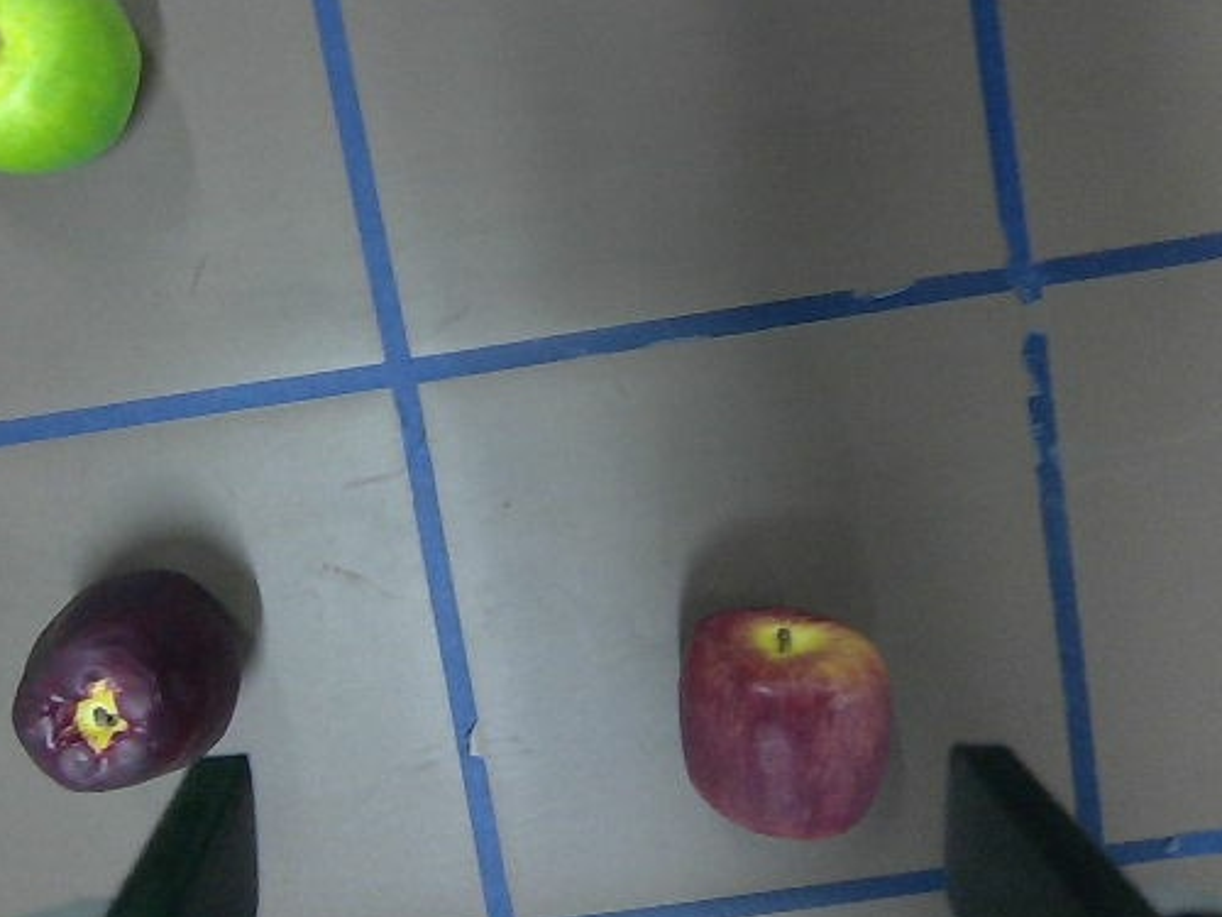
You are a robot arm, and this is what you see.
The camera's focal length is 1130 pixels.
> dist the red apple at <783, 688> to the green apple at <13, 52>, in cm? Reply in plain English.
The real-world distance between the red apple at <783, 688> and the green apple at <13, 52> is approximately 32.6 centimetres.
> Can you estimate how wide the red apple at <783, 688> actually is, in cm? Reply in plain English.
The span of the red apple at <783, 688> from edge to edge is 7.1 centimetres.
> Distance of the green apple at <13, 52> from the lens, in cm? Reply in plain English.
The z-distance from the camera to the green apple at <13, 52> is 36.1 centimetres.
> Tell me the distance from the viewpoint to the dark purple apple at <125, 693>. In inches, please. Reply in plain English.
The range from the camera to the dark purple apple at <125, 693> is 15.0 inches.
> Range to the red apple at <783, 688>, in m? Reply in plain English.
The red apple at <783, 688> sits 0.382 metres from the camera.
